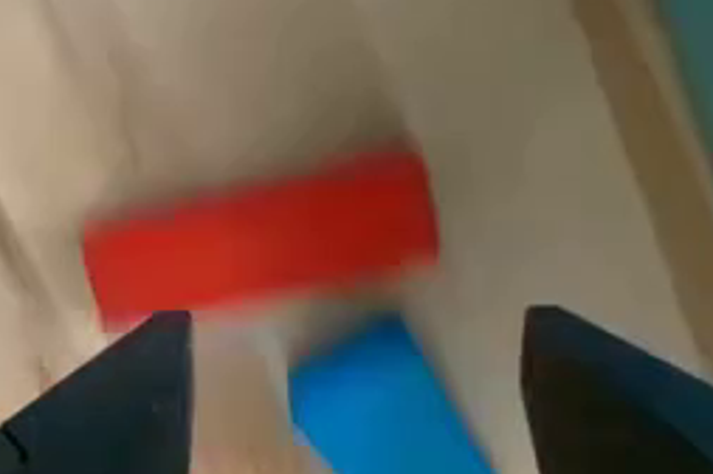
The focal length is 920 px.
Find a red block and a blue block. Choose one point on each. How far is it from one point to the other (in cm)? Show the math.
Red block: at (263, 238), depth: about 19.6 cm
Blue block: at (393, 418), depth: about 20.2 cm
Difference across the image: about 4.9 cm
Depth difference = 20.2 - 19.6 = 0.6 cm
Distance = sqrt(difference across the image^2 + depth difference^2) = sqrt(4.9^2 + 0.6^2) = 4.9 cm
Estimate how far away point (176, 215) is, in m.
0.198
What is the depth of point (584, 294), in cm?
22.0
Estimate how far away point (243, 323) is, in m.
0.217
